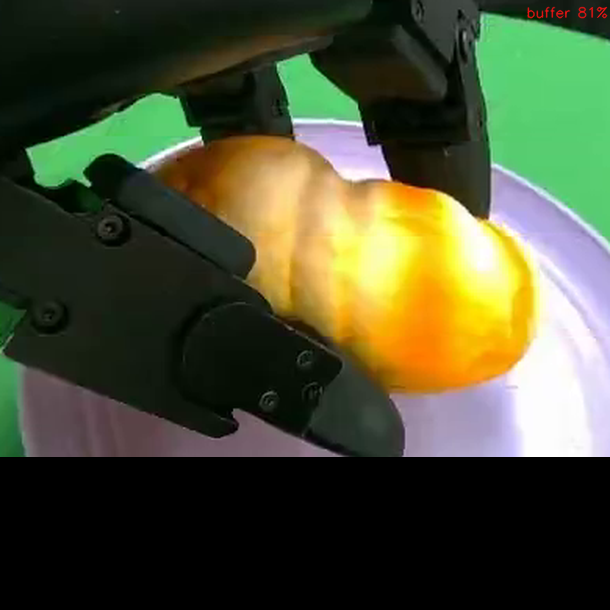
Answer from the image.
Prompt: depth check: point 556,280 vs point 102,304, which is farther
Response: point 556,280

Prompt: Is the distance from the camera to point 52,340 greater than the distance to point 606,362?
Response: no

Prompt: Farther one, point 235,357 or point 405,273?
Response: point 405,273

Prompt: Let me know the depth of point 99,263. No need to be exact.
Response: 8 cm

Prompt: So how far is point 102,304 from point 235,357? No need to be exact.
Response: 2 cm

